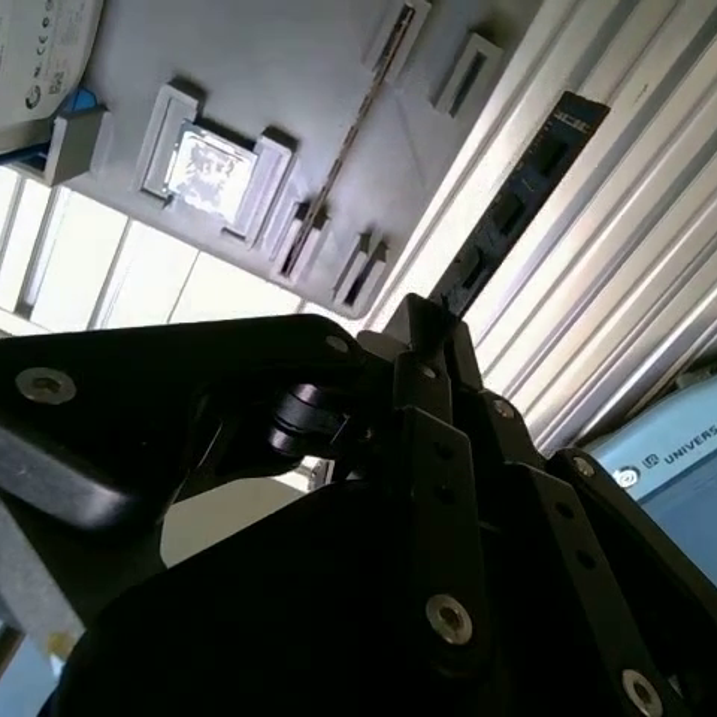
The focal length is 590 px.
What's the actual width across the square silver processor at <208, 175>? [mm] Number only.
37
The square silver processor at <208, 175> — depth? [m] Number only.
0.285
